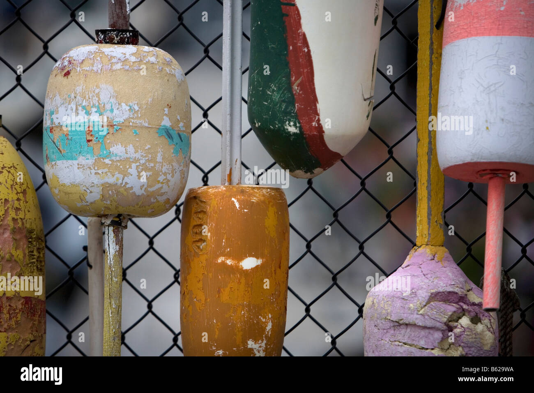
Operator: How long would a straight line from the surface at (334, 297) to the buoy located at (117, 146) be? Answer in cm. Format: JSON
Robot: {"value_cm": 47}
Operator: How far from the camera would you say the buoy located at (117, 146) is? Answer in cm. Format: JSON
Robot: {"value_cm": 115}
Operator: Tell me: the surface at (334, 297) or the surface at (110, 216), which is nearer the camera? Format: JSON
Robot: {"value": "surface at (110, 216)"}
Operator: How far is the white painted stick located at (95, 285) to the pink wooden stick located at (494, 243)? Answer in cm. Format: JSON
Robot: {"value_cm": 49}
Operator: Distance from the surface at (509, 30) to the surface at (110, 216)? Answer in cm. Format: JSON
Robot: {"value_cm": 48}
Operator: Work out how far the surface at (408, 273) is from the camera's viewpoint. Answer in cm. Format: JSON
Robot: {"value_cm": 123}
Operator: How far away does the pink wooden stick located at (494, 243) sit from the point where this was shot? Answer in cm. Format: JSON
Robot: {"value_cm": 115}
